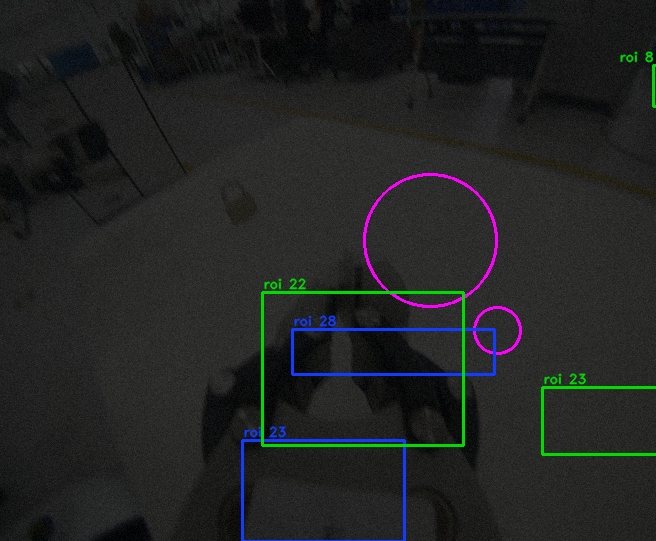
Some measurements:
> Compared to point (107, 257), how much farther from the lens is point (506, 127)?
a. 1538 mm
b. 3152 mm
a
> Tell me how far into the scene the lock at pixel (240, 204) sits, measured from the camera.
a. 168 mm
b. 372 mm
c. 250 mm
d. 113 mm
b
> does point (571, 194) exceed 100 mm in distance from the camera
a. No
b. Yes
b
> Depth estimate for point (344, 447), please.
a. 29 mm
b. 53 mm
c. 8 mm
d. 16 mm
b
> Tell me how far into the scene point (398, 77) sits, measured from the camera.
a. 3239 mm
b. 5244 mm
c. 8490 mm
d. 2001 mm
a
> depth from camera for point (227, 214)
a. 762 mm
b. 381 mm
b
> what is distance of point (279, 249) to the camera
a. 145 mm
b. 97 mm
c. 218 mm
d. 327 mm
d
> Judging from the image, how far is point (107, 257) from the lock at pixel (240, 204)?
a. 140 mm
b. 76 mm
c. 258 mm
c
